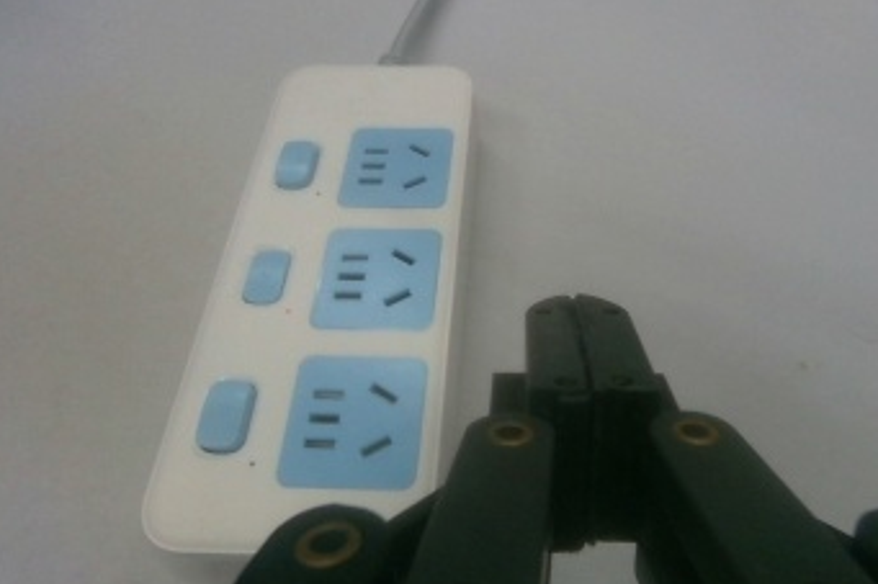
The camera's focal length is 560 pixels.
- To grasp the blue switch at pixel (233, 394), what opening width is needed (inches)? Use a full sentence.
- A grasp on the blue switch at pixel (233, 394) requires a jaw opening of about 0.5 in.
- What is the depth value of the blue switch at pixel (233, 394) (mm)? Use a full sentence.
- The blue switch at pixel (233, 394) has a depth from the camera of 143 mm.
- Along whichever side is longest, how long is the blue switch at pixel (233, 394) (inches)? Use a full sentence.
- The span of the blue switch at pixel (233, 394) along its longest direction is 0.7 in.
